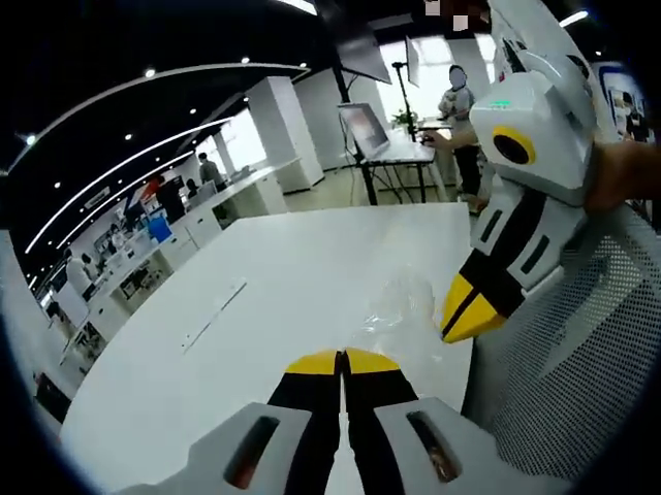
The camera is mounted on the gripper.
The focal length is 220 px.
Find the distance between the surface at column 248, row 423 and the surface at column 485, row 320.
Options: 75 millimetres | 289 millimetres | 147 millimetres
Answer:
147 millimetres
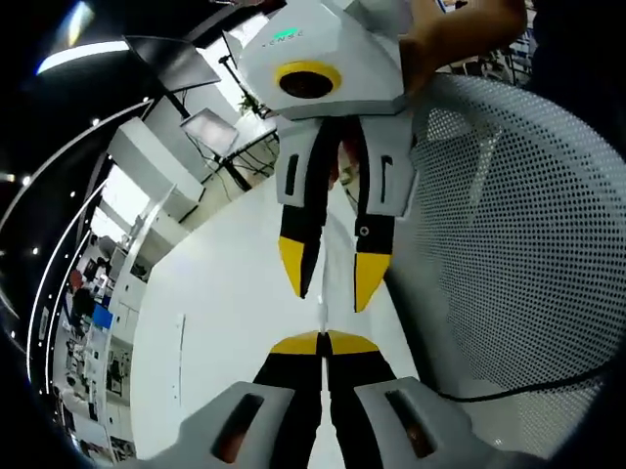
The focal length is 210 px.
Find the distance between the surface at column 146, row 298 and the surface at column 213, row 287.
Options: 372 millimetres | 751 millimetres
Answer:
751 millimetres
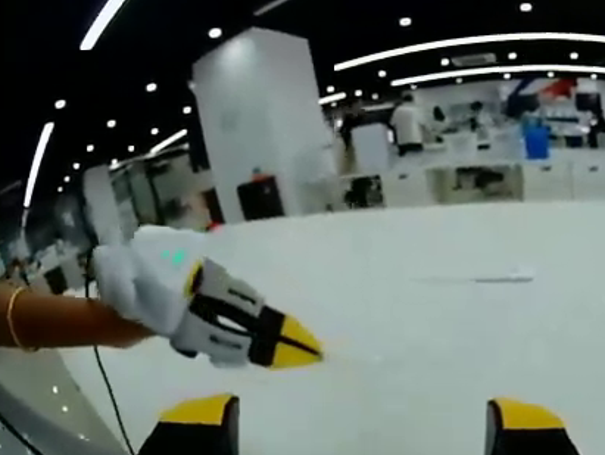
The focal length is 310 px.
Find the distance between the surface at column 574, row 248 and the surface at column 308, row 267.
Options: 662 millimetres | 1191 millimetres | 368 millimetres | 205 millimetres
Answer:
662 millimetres
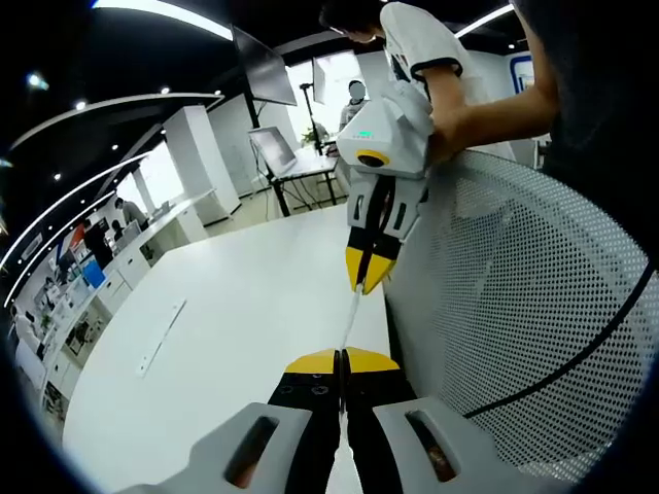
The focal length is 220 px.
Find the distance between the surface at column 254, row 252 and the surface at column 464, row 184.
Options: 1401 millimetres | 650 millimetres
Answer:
650 millimetres
